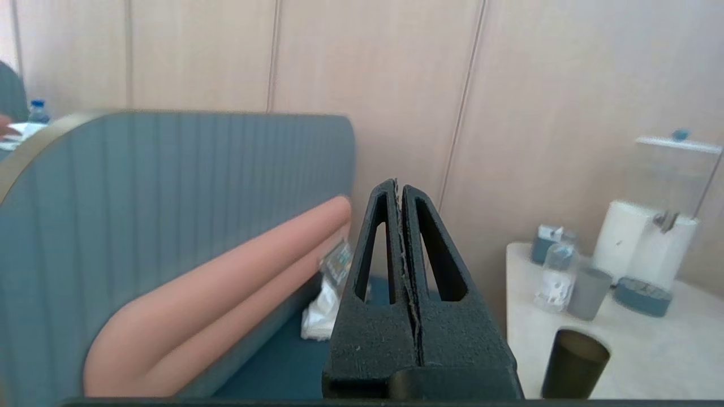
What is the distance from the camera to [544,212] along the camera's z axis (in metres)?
1.395

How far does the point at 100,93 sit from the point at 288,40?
0.937 meters

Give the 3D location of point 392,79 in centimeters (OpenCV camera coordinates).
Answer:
(11.1, -48.1, 138.2)

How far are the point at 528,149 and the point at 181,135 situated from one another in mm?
1178

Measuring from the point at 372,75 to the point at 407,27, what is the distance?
205 mm

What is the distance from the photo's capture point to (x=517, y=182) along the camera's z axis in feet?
4.558

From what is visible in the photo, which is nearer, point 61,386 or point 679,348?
point 61,386

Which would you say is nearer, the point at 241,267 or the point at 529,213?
the point at 241,267

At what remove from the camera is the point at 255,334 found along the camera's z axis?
0.956 meters

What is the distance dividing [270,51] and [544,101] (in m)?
1.020

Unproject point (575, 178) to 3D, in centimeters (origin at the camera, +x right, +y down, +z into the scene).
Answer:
(77.3, -10.9, 134.0)

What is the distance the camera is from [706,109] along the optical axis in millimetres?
1202

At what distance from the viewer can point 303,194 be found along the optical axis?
1.064 meters

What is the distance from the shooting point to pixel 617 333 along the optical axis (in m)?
0.828

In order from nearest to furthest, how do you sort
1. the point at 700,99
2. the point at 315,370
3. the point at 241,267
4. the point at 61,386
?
1. the point at 61,386
2. the point at 241,267
3. the point at 315,370
4. the point at 700,99

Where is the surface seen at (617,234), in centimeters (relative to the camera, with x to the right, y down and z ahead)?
(76.7, 7.8, 110.6)

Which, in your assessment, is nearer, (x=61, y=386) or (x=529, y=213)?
(x=61, y=386)

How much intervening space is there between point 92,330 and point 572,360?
0.679 metres

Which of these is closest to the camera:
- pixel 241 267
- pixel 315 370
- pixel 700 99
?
pixel 241 267

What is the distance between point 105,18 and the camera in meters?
1.547

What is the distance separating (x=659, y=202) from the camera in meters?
1.204

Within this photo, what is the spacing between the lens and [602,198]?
1.335 metres

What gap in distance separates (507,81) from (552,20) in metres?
0.227
